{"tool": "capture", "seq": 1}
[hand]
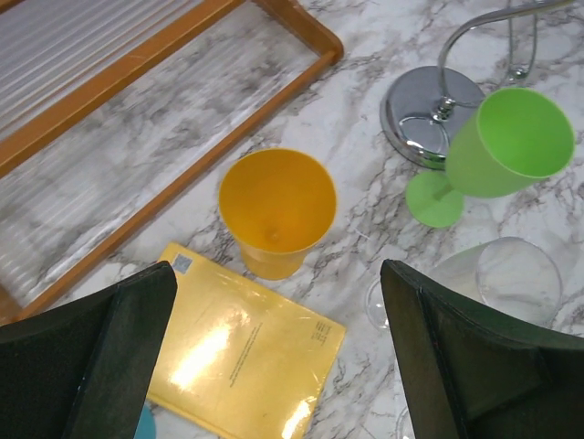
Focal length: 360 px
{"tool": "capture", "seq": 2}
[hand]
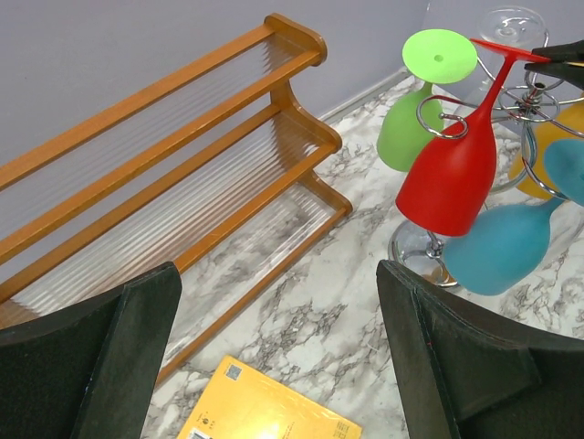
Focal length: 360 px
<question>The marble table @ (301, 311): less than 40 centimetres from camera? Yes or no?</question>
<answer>no</answer>
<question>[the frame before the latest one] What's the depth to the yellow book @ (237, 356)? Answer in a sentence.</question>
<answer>I'd say 36.5 centimetres.</answer>
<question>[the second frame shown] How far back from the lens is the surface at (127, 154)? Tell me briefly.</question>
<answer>Roughly 42.4 centimetres from the viewpoint.</answer>
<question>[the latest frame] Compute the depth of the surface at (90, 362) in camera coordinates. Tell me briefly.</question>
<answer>About 8.4 centimetres.</answer>
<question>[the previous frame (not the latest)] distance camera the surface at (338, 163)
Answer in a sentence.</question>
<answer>It's 45.0 centimetres away.</answer>
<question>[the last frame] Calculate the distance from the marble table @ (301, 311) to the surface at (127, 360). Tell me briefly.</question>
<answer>roughly 48.5 centimetres</answer>
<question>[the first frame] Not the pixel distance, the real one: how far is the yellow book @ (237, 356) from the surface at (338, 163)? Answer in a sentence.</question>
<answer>I'd say 25.4 centimetres.</answer>
